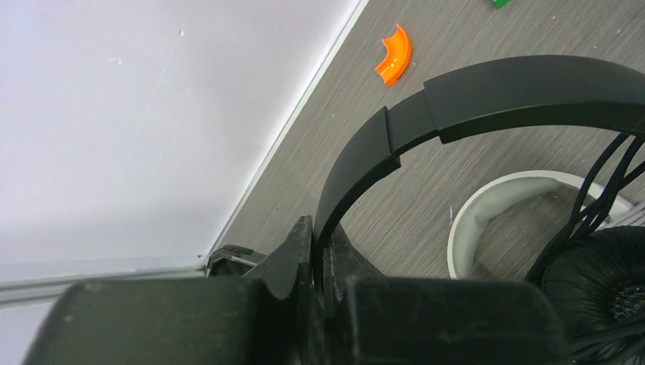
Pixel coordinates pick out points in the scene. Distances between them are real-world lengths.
Straight-line distance, the spot at pixel (93, 133) to the spot at pixel (370, 233): 16.7 in.
From the spot at pixel (560, 117) to the spot at pixel (107, 150) it is 21.9 in.
Of the spot at pixel (560, 117) and the spot at pixel (135, 135), the more remote from the camera is the spot at pixel (135, 135).
